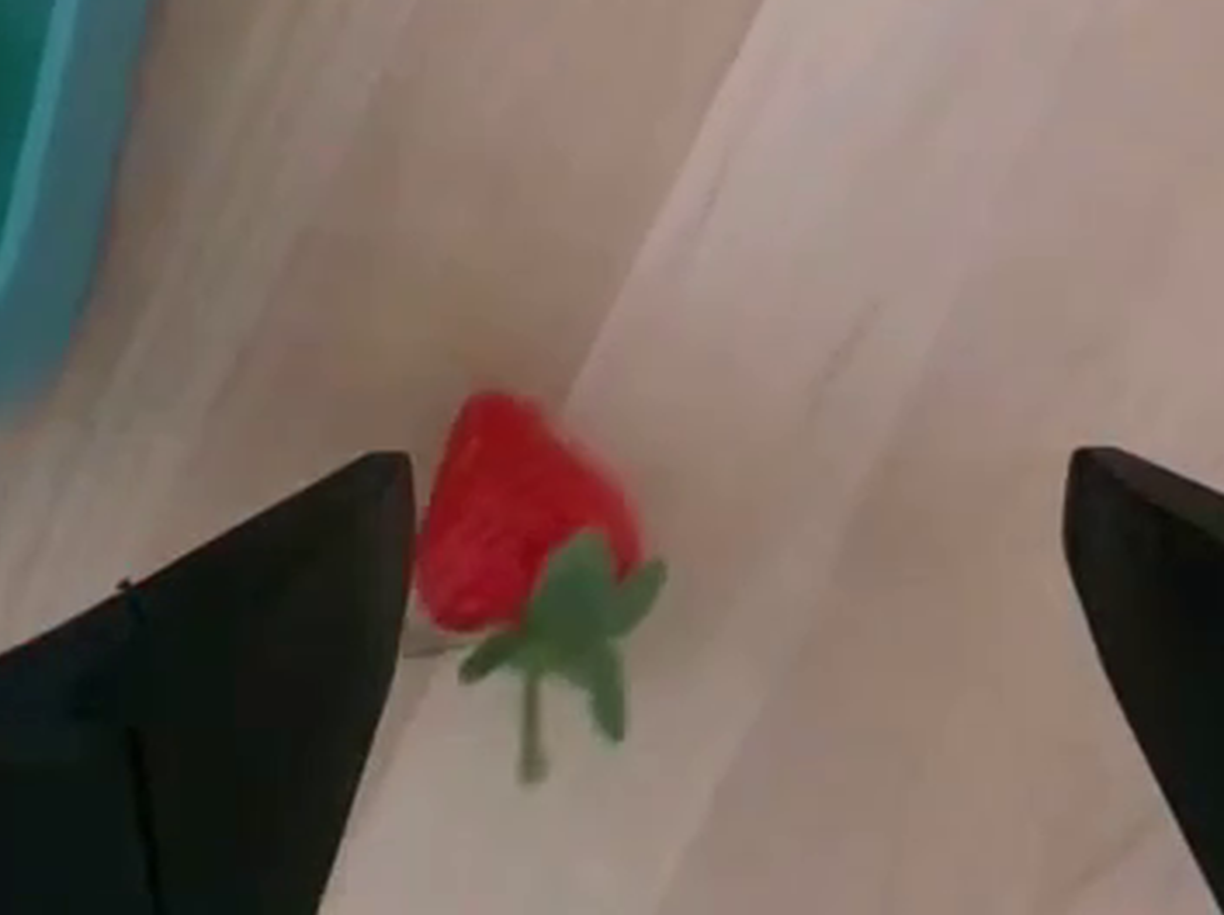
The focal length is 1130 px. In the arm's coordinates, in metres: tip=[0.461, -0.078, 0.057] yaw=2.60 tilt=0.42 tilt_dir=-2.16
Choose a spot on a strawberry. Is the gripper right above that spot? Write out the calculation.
Strawberry: at (504, 518)
Going straight down, the gripper lands at: (691, 449)
Gap right in the image ≈ -0.026 m
Gap up in the image ≈ -0.007 m
Image right, in the arm's axes = (cos(yaw), sin(yaw)) = (cos(2.60), sin(2.60)) = (-0.857, 0.516)
Image up, in the arm's axes = (-sin(yaw), cos(yaw)) = (-0.516, -0.857)
Move = gap right × image right + gap up × image up = -0.026 × (-0.857, 0.516) + (-0.007) × (-0.516, -0.857) = (0.026, -0.007) m
Target = tip + move = (0.461, -0.078) + (0.026, -0.007) = (0.487, -0.085) m
Distance to move = √(0.026² + (-0.007)²) = 0.027 m
Lined up (within 0.02 m)? 0.027 ≥ 0.02, so no
